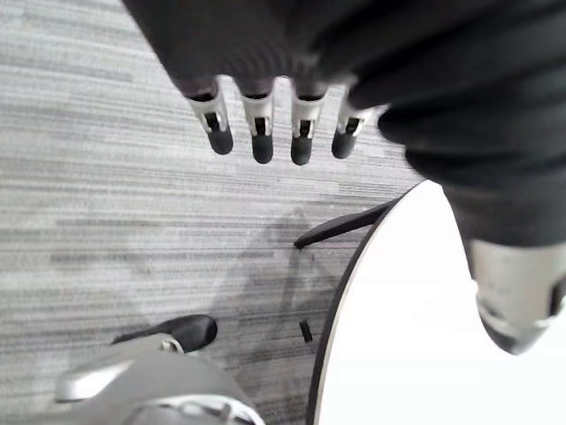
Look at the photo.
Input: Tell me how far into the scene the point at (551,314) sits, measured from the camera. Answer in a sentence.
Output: The estimated depth of the point at (551,314) from the camera is 93 mm.
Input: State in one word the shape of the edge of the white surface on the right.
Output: Curved
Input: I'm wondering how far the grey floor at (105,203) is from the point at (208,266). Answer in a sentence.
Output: Measured in 3D, the distance from the point at (208,266) to the grey floor at (105,203) is 224 mm.
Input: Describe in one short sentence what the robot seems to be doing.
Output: The robot seems to be holding its hand above the edge of a white surface, but no clear task can be made out.
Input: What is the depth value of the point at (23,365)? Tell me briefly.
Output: The point at (23,365) sits 417 mm from the camera.
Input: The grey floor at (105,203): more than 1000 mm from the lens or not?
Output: No
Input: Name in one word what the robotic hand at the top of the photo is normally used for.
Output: Grasping
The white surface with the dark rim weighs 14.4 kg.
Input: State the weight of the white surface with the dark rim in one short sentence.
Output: The white surface with the dark rim weighs 14.4 kg.
